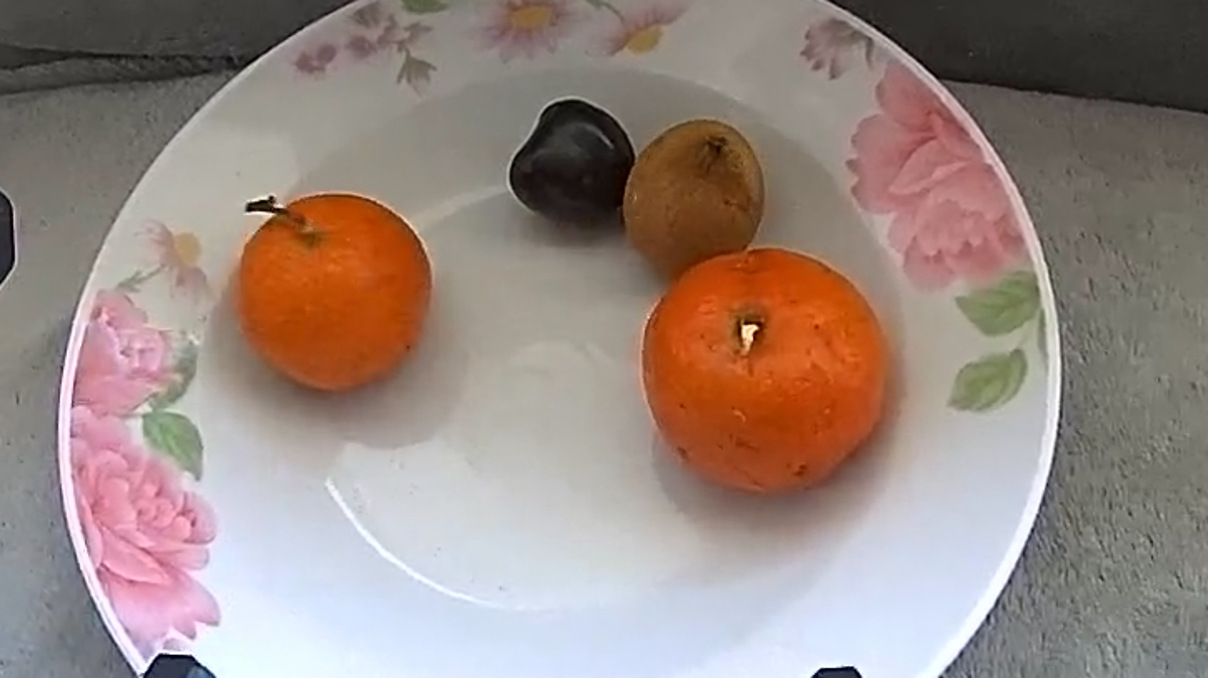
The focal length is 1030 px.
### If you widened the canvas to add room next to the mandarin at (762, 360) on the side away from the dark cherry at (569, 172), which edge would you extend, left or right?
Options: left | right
right

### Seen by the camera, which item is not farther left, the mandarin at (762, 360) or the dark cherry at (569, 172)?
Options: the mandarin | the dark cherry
the mandarin

